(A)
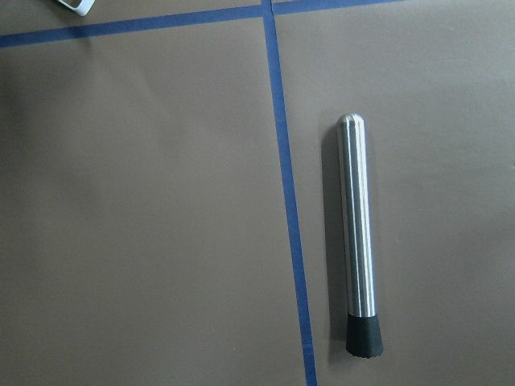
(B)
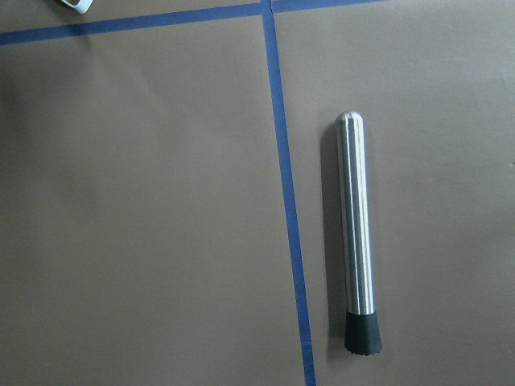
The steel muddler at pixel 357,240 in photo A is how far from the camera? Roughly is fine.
326 mm.

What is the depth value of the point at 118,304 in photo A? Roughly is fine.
335 mm.

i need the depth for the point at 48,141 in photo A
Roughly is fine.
319 mm.

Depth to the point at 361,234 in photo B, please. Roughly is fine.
326 mm.

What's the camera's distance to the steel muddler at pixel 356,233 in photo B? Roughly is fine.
326 mm.

